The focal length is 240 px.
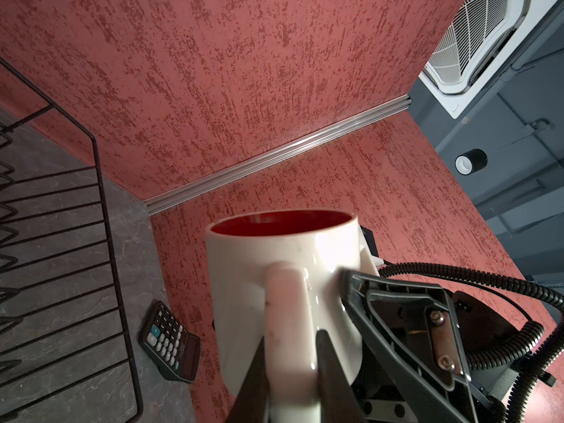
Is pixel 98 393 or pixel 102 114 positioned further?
pixel 102 114

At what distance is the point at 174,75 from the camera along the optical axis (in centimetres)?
44.6

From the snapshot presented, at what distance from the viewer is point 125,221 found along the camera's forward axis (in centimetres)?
56.2

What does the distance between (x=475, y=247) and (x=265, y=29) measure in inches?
30.79

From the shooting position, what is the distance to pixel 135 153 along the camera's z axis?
1.866 ft

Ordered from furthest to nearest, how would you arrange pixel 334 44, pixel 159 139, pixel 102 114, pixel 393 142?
pixel 393 142 → pixel 159 139 → pixel 334 44 → pixel 102 114

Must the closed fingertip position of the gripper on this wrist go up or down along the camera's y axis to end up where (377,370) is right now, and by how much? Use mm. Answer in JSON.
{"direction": "down", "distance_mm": 43}

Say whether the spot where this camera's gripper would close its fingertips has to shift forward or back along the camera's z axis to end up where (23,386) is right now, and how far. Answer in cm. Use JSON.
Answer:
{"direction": "forward", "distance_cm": 16.7}

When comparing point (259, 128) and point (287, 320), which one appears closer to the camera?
point (287, 320)

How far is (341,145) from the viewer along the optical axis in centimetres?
81.5

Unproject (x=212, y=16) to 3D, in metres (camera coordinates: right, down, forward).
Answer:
(-0.109, -0.291, 0.383)

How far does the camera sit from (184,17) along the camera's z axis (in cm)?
37.1

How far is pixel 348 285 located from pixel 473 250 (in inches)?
31.83

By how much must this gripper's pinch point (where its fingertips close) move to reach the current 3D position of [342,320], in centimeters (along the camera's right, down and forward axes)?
(2.3, -0.5, 1.0)

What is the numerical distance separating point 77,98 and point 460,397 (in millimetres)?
586

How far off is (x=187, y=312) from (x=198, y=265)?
12.0cm

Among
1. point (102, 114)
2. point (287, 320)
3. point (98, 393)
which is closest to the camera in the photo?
point (287, 320)

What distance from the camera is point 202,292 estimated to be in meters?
0.684

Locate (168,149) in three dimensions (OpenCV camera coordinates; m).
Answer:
(-0.276, -0.141, 0.599)

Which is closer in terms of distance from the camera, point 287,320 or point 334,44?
point 287,320

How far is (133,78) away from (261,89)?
249mm

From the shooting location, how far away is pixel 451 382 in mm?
103

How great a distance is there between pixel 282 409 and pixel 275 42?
0.533 metres

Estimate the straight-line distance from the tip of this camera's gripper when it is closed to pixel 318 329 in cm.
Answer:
1.2

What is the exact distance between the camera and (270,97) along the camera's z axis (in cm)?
58.2

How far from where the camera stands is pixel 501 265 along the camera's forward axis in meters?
0.669

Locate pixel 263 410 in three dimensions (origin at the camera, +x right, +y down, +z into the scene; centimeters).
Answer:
(-0.4, 4.7, 6.1)
